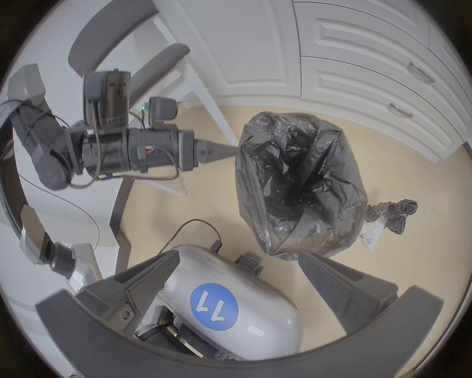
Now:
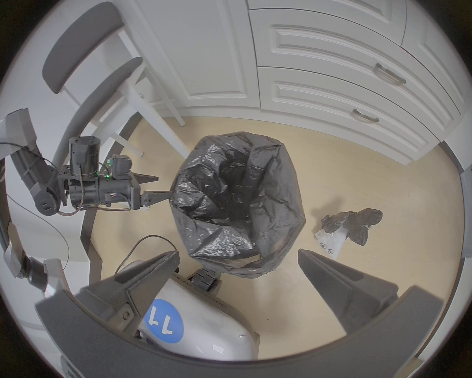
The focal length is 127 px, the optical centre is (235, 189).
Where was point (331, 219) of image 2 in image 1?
[372, 208]
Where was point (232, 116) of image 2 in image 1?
[270, 105]
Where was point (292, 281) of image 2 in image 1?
hidden
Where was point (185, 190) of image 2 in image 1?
[246, 170]
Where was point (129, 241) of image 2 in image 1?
[163, 227]
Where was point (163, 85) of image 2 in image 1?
[199, 73]
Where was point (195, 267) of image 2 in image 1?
[234, 253]
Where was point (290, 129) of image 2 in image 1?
[330, 119]
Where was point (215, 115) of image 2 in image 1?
[252, 103]
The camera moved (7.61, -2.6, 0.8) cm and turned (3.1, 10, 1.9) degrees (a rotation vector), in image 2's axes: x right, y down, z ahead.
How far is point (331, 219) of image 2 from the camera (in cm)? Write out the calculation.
Match in image 1: (372, 208)
Lens distortion: too large to triangulate
Depth by eye ≈ 30.0 cm
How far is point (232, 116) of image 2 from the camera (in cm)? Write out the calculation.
Match in image 1: (270, 105)
Lens distortion: too large to triangulate
Depth by eye ≈ 58.5 cm
